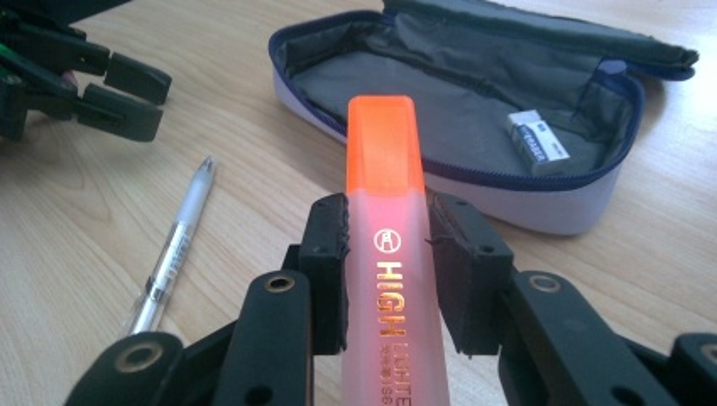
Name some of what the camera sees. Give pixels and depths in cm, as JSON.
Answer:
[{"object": "open grey fabric pencil case", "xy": [474, 109], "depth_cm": 24.1}]

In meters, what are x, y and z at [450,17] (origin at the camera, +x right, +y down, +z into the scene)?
(0.067, -0.134, 0.266)

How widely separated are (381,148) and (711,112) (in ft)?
0.86

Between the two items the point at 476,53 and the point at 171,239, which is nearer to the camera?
the point at 171,239

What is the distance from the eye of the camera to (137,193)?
0.22m

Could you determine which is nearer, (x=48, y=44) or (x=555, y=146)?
(x=555, y=146)

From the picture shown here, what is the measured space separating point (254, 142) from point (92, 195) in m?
0.10

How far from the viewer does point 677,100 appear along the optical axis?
0.25 m

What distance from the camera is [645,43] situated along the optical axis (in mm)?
201

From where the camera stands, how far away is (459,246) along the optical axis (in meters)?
0.08

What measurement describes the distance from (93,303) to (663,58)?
0.32 m

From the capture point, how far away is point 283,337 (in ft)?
0.18

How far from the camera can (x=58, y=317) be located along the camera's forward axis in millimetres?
172

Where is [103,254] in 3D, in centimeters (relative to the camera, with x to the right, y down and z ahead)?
(-13.5, 2.8, 19.4)

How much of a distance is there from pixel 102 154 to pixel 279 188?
0.13 meters

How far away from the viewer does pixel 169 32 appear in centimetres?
36.1

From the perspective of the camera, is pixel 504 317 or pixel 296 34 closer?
pixel 504 317

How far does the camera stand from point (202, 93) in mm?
286
